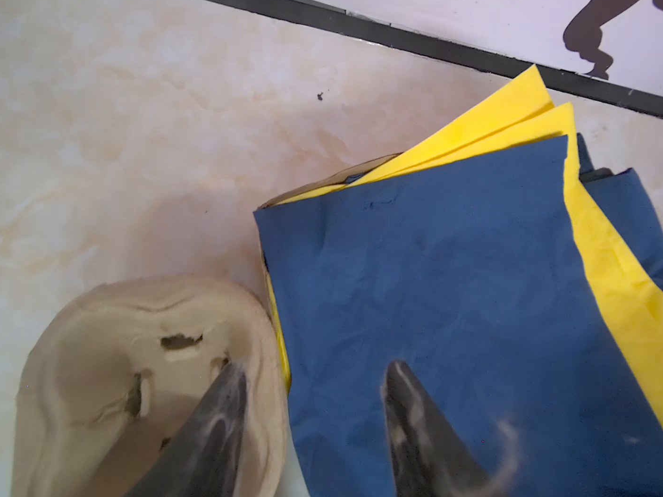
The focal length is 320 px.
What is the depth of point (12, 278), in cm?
19.0
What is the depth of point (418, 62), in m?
0.27
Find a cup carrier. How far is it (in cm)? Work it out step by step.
Position in the image: (75, 374)
Opposite edges: (19, 387), (284, 387)
Apparent span = 284 - 19 = 265 px
True span ~ 10.8 cm
Distance = focal length * true span / apparent span = 320 * 10.8 / 265 = 13.0 cm
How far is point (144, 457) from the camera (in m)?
0.15
